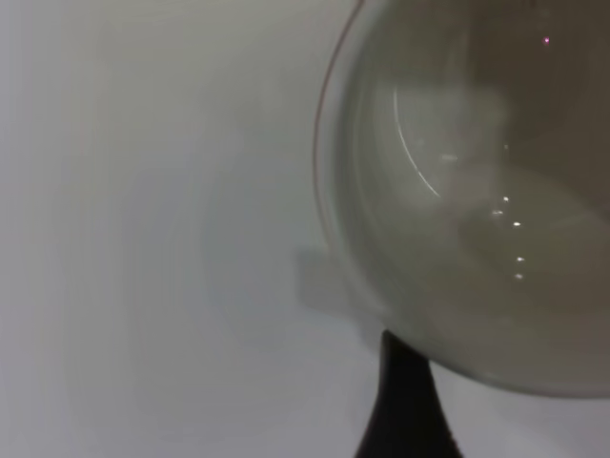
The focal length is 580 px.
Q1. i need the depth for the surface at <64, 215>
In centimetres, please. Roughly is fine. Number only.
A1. 23

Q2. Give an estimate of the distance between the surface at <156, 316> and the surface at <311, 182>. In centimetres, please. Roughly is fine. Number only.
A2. 9

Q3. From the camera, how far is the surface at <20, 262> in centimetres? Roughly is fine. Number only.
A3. 24

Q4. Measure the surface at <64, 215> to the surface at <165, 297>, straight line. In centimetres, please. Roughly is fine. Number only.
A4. 5

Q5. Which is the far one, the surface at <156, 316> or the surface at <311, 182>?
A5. surface at <156, 316>

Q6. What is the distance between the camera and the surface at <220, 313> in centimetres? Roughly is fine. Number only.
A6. 23

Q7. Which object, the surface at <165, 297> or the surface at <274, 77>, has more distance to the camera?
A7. surface at <165, 297>

